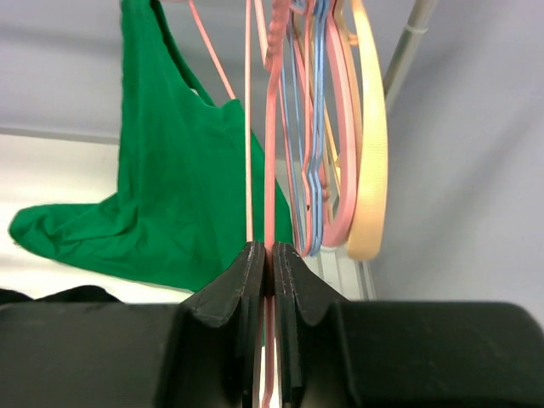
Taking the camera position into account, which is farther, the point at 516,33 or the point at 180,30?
the point at 180,30

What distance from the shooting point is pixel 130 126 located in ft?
1.805

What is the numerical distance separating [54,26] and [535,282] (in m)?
0.787

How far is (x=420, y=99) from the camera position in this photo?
57.0 centimetres

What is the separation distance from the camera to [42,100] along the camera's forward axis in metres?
0.695

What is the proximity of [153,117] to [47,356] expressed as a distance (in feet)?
1.589

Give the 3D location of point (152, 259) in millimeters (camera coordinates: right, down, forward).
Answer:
(-198, 97, 568)

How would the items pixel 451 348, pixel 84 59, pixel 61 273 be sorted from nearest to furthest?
1. pixel 451 348
2. pixel 61 273
3. pixel 84 59

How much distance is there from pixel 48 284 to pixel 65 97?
38.5cm

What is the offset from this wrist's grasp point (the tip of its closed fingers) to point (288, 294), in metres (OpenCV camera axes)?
(0.005, 0.003, -0.063)

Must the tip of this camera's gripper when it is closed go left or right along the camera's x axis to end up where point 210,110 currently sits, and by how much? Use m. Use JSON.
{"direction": "left", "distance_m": 0.056}

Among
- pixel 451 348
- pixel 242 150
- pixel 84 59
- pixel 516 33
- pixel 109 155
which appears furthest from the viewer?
pixel 109 155

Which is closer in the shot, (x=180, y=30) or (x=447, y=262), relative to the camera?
(x=447, y=262)

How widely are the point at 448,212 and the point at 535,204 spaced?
0.450 feet

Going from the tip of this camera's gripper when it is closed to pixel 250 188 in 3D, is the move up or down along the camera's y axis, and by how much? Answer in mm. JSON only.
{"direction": "up", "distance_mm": 35}

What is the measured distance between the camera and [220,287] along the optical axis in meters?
0.090

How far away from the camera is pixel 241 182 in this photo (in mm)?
337

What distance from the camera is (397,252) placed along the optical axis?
602mm

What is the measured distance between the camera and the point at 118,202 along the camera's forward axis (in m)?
0.614

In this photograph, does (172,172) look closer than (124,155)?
Yes

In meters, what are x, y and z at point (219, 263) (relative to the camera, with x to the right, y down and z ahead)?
(-0.082, 0.100, 0.555)

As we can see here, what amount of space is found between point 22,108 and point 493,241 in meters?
0.888

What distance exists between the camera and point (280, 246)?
0.432ft

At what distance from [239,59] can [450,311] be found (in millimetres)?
665

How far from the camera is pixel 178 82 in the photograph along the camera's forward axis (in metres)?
0.361

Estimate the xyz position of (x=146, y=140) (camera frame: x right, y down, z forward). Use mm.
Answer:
(-186, -94, 507)

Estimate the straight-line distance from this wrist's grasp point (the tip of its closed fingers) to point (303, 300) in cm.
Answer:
7.0
